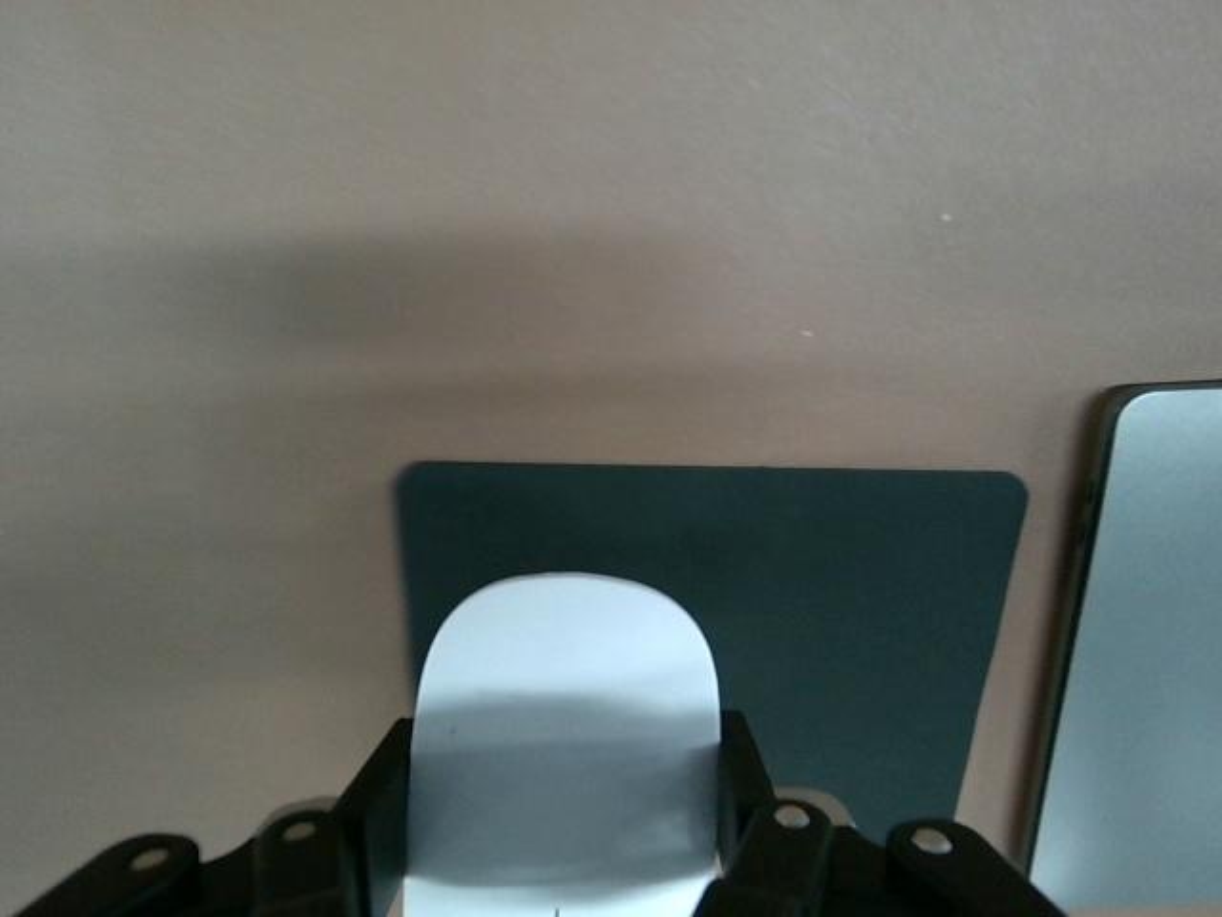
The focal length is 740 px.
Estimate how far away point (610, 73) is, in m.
0.197
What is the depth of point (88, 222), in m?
0.210
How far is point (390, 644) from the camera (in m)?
0.258
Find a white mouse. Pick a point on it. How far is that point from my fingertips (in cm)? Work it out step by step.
Where the fingertips would meet: at (570, 746), depth ≈ 16.4 cm
White mouse: at (564, 709), depth ≈ 13.6 cm
Ahead = object depth - fingertip depth = 13.6 - 16.4 = -2.8 cm
Right of the fingertips ≈ 0.1 cm
Down from the fingertips ≈ -1.7 cm
Total distance = √(ahead² + right² + down²) = √((-2.8)² + 0.1² + (-1.7)²) = 3.3 cm
